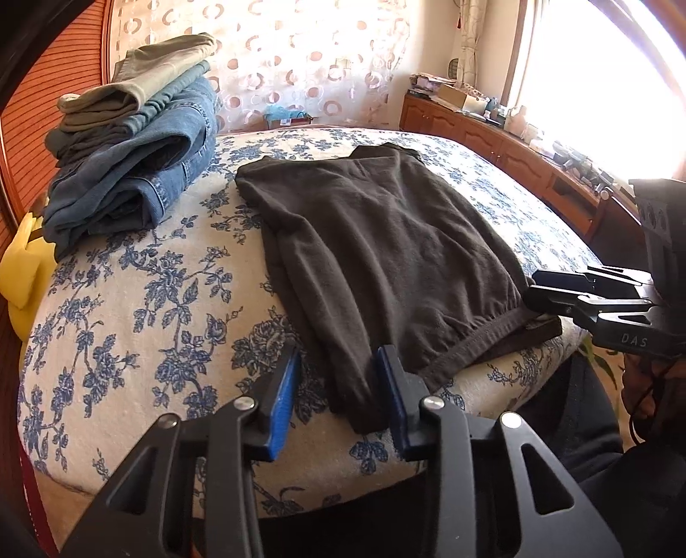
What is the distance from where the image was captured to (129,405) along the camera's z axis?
93mm

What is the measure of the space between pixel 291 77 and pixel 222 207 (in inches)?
78.25

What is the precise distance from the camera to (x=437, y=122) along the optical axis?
1.611 meters

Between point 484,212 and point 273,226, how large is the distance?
0.239 meters

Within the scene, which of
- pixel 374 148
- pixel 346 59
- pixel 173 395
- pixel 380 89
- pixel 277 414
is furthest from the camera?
pixel 380 89

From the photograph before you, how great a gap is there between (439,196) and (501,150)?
1.467 metres

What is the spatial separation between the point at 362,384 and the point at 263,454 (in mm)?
56

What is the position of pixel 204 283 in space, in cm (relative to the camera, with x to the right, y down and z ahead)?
(-8.8, -0.1, 15.5)

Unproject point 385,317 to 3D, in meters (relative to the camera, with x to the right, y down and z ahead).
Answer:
(0.023, 0.017, 0.136)

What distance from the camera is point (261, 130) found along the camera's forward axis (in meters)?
1.727

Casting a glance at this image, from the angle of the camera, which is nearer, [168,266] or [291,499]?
[291,499]

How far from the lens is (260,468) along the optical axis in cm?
9.0

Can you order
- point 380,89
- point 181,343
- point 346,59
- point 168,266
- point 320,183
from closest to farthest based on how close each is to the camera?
point 181,343, point 168,266, point 320,183, point 346,59, point 380,89

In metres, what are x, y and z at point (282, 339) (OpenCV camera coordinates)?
(-0.031, 0.029, 0.137)

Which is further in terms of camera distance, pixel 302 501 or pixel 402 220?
pixel 402 220

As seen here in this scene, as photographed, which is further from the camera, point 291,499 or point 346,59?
point 346,59

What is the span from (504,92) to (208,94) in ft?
6.968

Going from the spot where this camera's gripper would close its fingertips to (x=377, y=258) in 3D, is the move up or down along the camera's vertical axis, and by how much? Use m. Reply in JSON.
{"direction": "up", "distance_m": 0.051}

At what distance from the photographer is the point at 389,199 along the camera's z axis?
0.682 feet

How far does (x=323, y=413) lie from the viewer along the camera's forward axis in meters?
0.112

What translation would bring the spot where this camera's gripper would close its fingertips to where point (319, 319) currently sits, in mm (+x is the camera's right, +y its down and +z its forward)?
(-11, -18, 1)

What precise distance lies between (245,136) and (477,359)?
0.444 metres

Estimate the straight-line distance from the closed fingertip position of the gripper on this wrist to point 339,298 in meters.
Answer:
0.029

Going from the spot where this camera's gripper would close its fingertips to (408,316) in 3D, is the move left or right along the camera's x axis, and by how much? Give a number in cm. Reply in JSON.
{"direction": "right", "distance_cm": 3.7}

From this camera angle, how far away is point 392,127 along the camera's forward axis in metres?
2.008

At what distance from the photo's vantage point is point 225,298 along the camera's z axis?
0.492 ft

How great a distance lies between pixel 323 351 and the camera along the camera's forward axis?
128 mm
